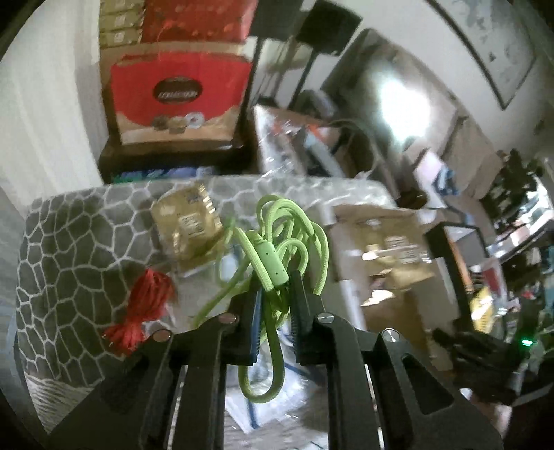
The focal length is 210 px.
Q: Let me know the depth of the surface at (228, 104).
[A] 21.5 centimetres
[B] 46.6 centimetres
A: B
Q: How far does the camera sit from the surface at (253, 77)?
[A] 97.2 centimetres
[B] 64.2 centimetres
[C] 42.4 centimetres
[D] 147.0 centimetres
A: B
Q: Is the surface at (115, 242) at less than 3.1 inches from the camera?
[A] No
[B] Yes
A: A
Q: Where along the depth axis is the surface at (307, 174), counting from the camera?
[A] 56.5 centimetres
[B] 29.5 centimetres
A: A
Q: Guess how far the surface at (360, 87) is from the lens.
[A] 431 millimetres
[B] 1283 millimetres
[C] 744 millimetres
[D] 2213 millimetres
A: C
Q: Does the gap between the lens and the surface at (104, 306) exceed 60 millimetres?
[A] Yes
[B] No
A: A
